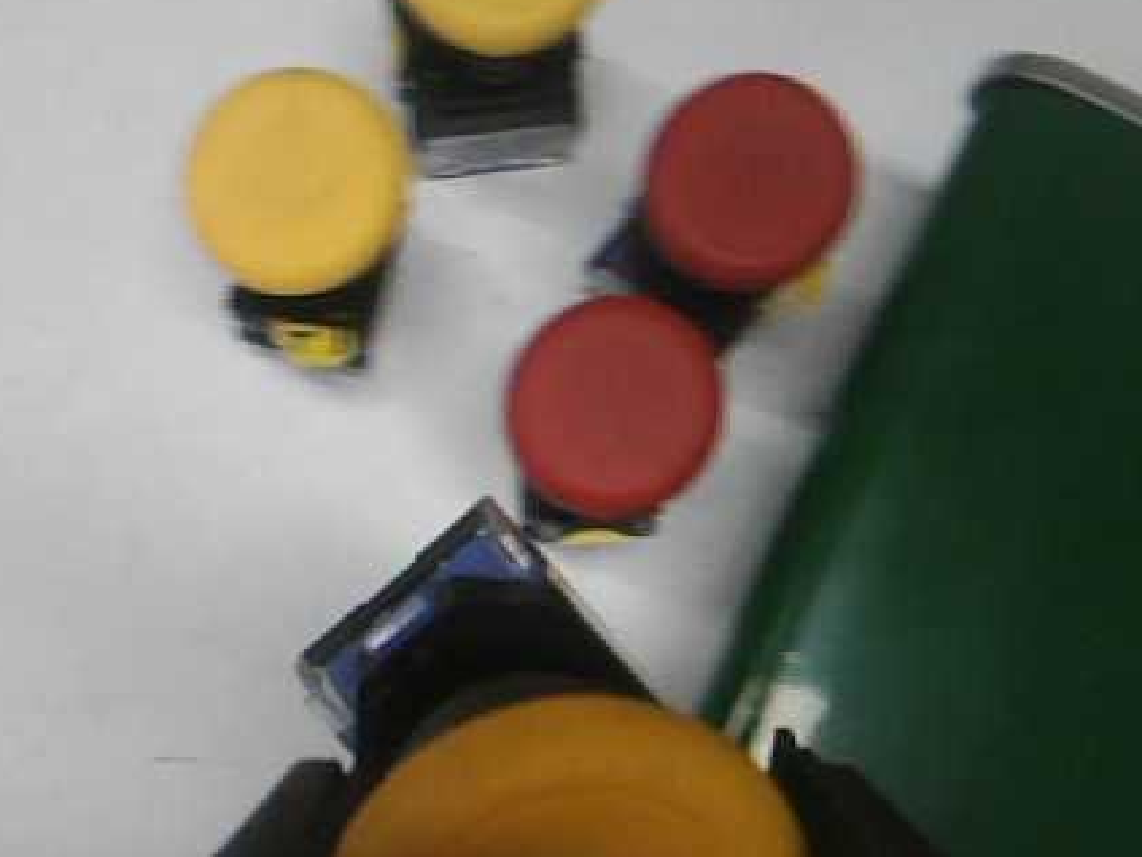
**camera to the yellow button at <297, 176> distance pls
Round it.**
22 cm.

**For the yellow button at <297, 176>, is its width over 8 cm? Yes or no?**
No.

